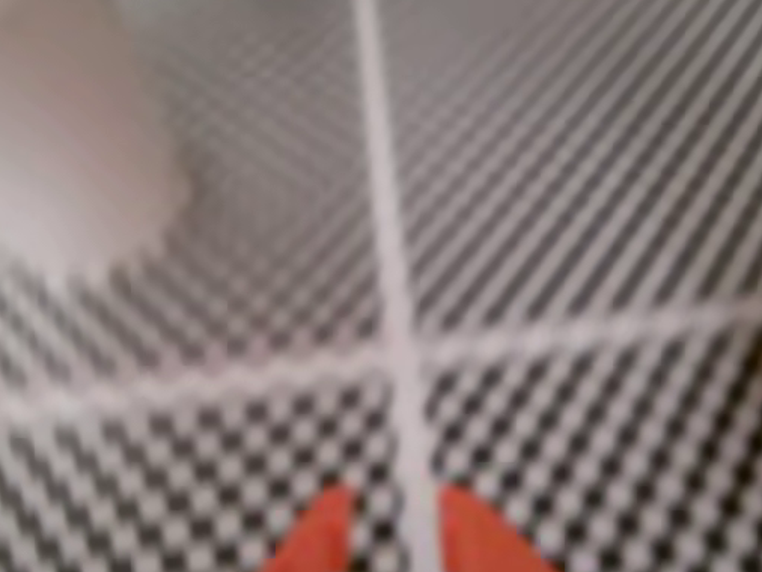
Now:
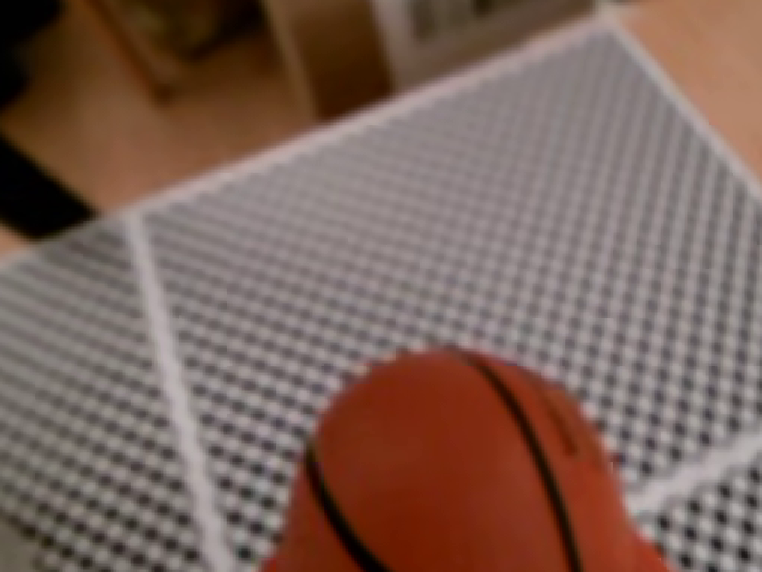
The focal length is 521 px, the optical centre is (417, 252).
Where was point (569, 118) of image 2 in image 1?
out of view
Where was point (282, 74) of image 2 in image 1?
hidden
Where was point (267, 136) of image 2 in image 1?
hidden
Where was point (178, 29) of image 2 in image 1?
out of view
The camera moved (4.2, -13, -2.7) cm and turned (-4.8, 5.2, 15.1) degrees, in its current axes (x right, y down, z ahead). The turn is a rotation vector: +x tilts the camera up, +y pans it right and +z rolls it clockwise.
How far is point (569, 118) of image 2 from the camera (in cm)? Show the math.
Match in image 1: out of view, so can't triangulate
Depth by eye ≈ 25.9 cm
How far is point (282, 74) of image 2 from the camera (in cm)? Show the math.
Match in image 1: hidden, so can't triangulate
Depth by eye ≈ 91.8 cm
